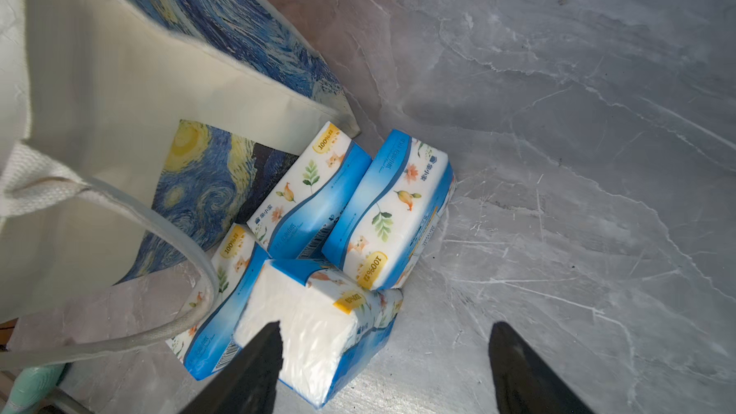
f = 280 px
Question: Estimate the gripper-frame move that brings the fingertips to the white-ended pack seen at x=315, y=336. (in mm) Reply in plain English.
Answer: Shift 52 millimetres to the left, 93 millimetres down and 67 millimetres forward.

